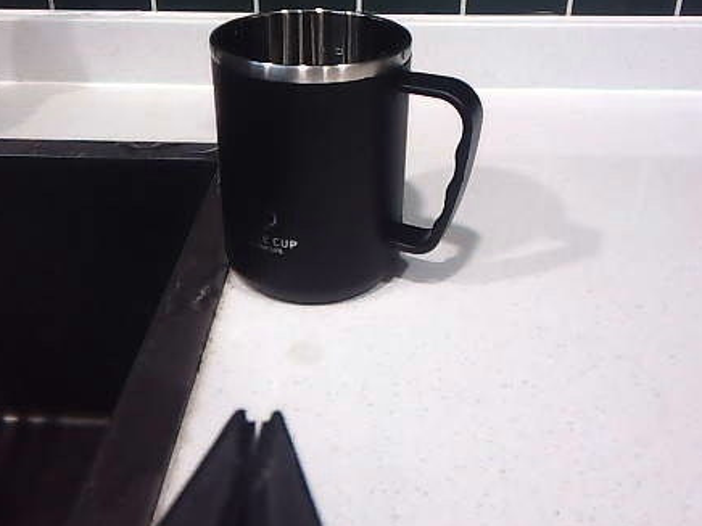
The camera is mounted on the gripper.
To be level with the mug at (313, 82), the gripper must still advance nineteen centimetres.
